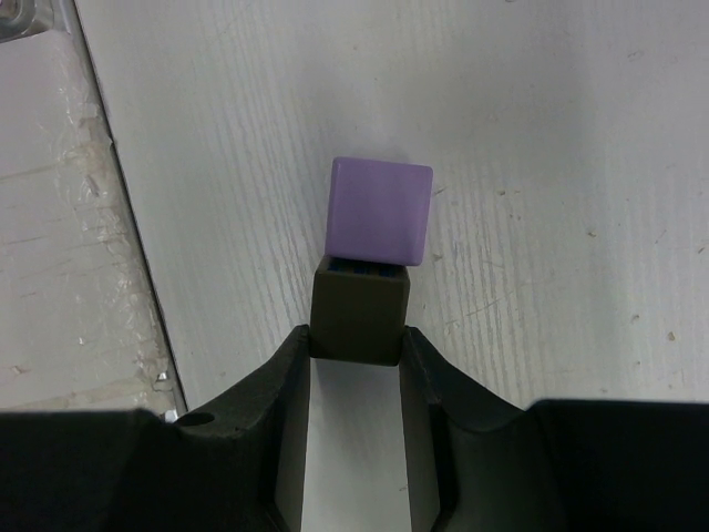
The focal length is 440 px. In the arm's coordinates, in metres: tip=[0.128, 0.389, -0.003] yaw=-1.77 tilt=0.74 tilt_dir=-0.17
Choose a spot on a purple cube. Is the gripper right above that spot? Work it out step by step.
Purple cube: at (380, 200)
Going straight down, the gripper lands at: (359, 325)
Error right in the image ≈ 0.007 m
Error up in the image ≈ 0.041 m
Image right, in the arm's axes = (cos(yaw), sin(yaw)) = (cos(-1.77), sin(-1.77)) = (-0.198, -0.980)
Image up, in the arm's axes = (-sin(yaw), cos(yaw)) = (0.980, -0.198)
Move = error right × image right + error up × image up = 0.007 × (-0.198, -0.980) + 0.041 × (0.980, -0.198) = (0.039, -0.015) m
Goal = tip + move = (0.128, 0.389) + (0.039, -0.015) = (0.167, 0.374) m
Distance to move = √(0.039² + (-0.015)²) = 0.042 m
Lined up (within 0.02 m)? 0.042 ≥ 0.02, so no
